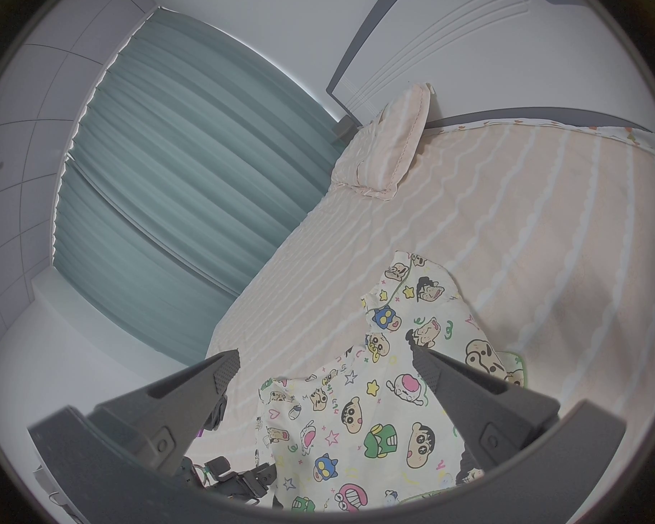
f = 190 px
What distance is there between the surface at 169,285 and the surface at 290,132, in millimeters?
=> 1788 mm.
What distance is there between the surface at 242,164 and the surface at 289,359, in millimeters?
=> 1378 mm.
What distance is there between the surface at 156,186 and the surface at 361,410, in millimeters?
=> 1873 mm.
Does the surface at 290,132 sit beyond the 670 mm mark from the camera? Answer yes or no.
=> Yes.
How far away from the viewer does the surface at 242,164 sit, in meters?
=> 1.228 m.
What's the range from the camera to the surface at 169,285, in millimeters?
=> 1482 mm.
